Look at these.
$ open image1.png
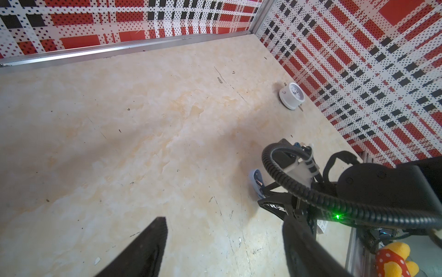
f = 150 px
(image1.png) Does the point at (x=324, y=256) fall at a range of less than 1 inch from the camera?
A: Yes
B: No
B
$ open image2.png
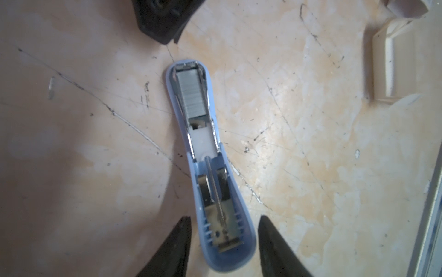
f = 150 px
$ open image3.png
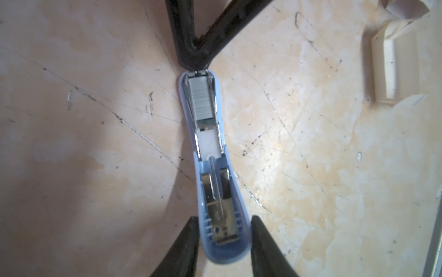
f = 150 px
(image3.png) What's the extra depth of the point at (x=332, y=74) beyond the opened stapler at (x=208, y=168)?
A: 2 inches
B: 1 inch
B
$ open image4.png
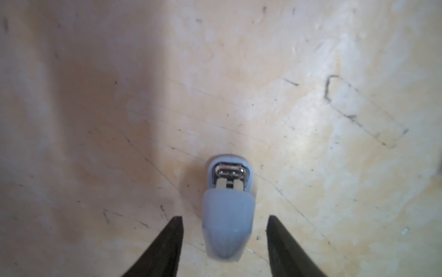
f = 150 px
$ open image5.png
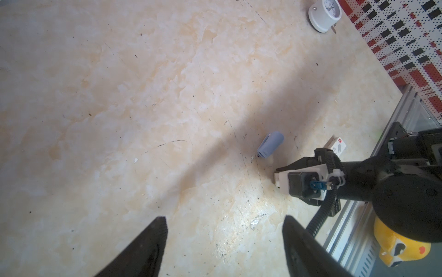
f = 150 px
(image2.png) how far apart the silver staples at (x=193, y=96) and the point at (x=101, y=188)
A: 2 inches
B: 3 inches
B
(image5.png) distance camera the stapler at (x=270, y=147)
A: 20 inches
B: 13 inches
B
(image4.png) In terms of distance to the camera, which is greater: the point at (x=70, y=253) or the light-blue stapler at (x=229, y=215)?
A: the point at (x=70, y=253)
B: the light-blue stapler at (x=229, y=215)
A
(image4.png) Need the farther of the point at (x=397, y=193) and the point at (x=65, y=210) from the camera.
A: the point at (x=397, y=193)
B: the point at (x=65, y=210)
B
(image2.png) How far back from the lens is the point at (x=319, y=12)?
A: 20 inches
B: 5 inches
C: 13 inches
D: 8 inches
B
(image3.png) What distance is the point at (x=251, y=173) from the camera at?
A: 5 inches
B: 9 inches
A
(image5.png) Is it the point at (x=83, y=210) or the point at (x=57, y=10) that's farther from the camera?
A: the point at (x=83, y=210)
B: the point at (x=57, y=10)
B
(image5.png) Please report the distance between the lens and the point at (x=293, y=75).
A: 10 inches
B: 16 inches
B
